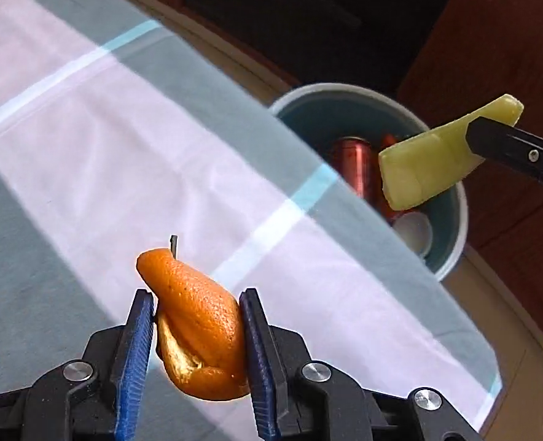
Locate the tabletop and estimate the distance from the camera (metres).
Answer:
[56, 153], 0.229 metres

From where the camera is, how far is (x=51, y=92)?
0.249 meters

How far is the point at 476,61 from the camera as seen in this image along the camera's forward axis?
1.760 feet

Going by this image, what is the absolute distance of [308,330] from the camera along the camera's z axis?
0.716 ft

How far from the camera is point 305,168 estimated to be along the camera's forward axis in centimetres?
26.7

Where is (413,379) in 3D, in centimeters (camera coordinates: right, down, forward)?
(9.7, 10.2, 22.0)

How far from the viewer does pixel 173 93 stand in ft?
0.893

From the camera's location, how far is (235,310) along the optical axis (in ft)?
0.353

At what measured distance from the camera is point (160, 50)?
0.958ft

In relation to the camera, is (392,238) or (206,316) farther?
(392,238)

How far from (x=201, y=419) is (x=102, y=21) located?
0.344 m

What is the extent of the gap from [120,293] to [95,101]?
0.497 feet

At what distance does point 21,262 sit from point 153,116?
0.140 metres

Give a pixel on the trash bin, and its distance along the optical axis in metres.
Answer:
[453, 239], 0.350 metres

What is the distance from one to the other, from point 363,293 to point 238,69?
85.6 centimetres

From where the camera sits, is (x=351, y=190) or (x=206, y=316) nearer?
(x=206, y=316)

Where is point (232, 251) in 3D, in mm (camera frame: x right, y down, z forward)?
(-24, 19, 228)

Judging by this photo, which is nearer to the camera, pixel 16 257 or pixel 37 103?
pixel 16 257

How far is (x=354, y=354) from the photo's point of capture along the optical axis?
0.218 m
